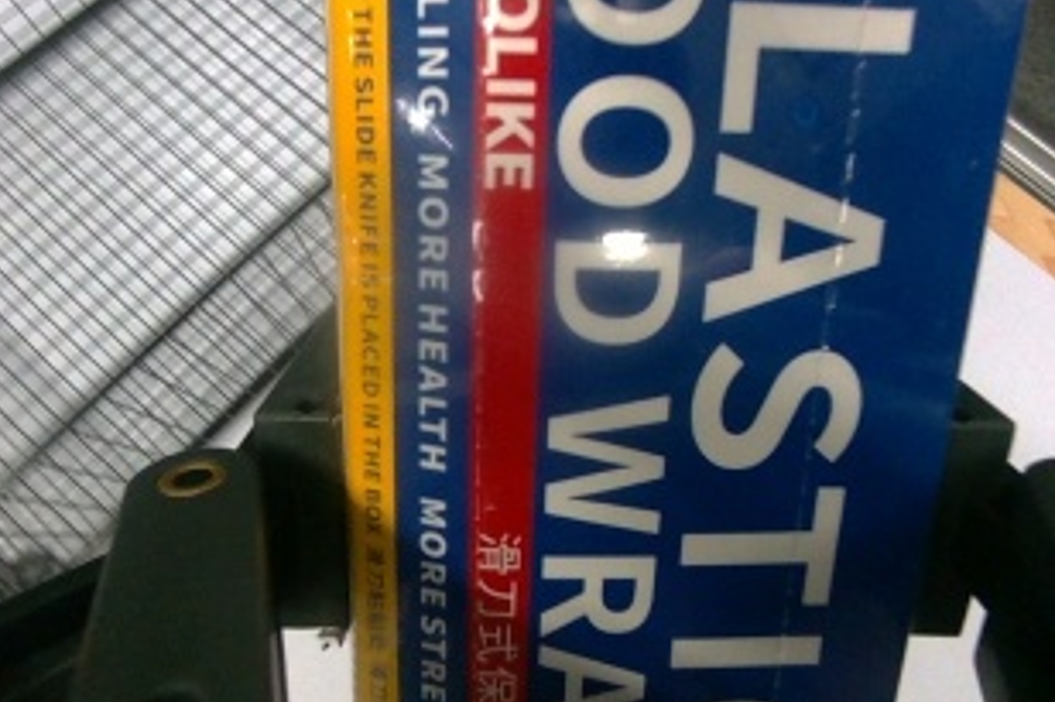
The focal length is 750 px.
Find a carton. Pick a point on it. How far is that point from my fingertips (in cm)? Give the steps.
Where the fingertips would meet: at (578, 354), depth ~ 11.2 cm
Carton: at (686, 309), depth ~ 5.3 cm
Ahead = object depth - fingertip depth = 5.3 - 11.2 = -5.9 cm
Right of the fingertips ~ 0.3 cm
Down from the fingertips ~ -0.7 cm
Distance = sqrt(ahead**2 + right**2 + down**2) = sqrt((-5.9)**2 + 0.3**2 + (-0.7)**2) = 5.9 cm
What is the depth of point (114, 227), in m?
0.341
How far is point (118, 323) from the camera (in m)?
0.328
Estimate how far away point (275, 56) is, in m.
0.372
